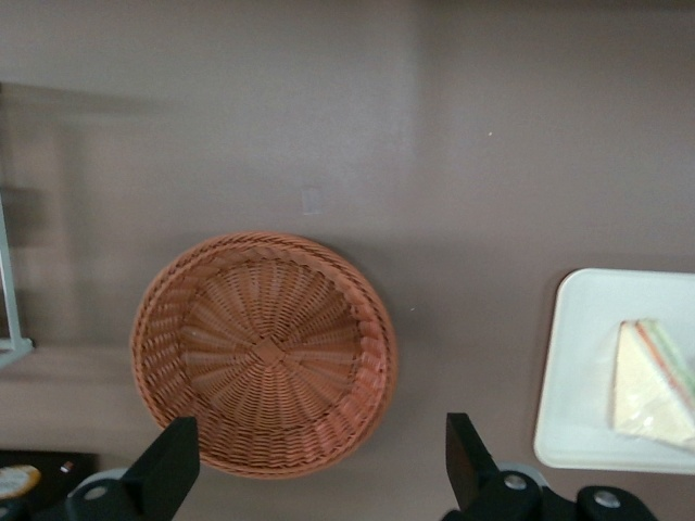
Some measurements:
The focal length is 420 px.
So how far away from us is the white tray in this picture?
0.547 meters.
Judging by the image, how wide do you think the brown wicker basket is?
0.291 meters.
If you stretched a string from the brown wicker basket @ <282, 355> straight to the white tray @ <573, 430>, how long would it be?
0.391 meters.
